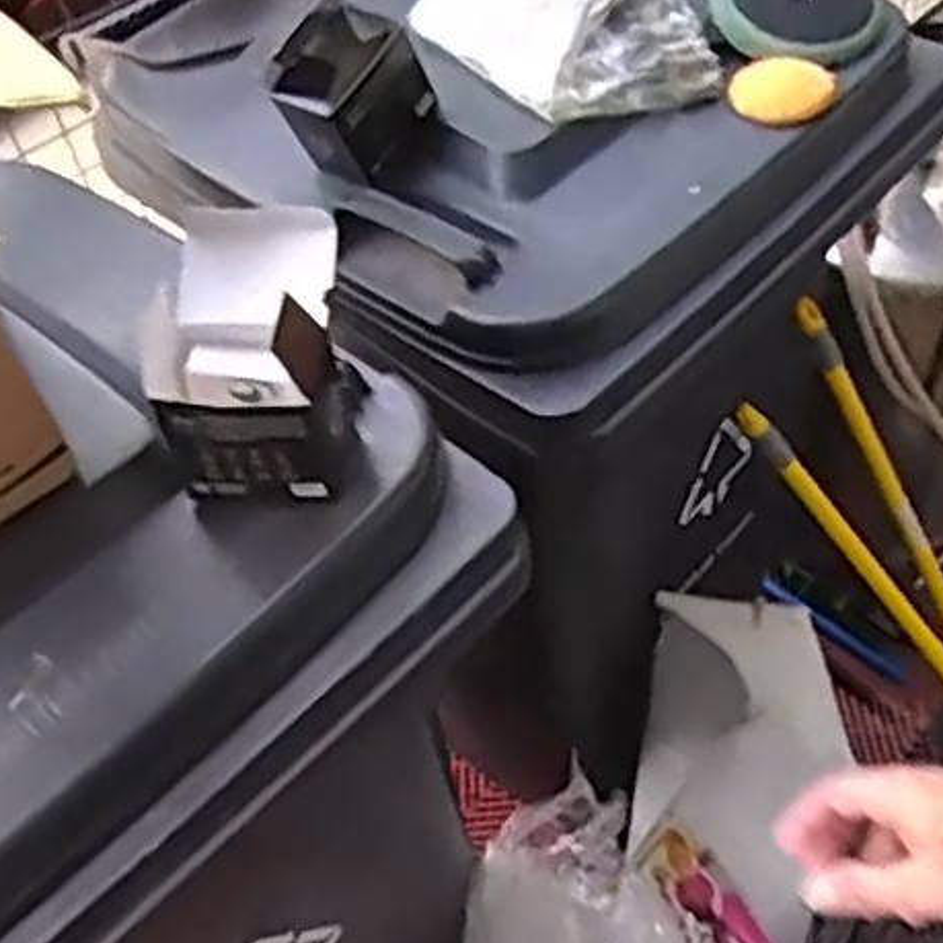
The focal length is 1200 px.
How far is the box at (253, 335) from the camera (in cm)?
70.8
